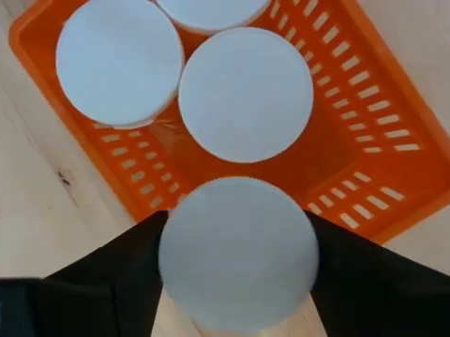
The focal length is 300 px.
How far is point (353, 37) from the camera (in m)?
0.11
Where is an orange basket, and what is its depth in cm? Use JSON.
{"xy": [371, 169], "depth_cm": 14.9}
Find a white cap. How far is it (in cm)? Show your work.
Pixel: (120, 50)
Edge pixels: (56, 63), (183, 63)
Apparent size = 183 - 56 = 127 px
Actual size ≈ 4.5 cm
Depth = focal length * actual size / apparent size = 300 * 4.5 / 127 = 10.6 cm
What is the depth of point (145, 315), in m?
0.08
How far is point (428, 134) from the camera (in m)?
0.11
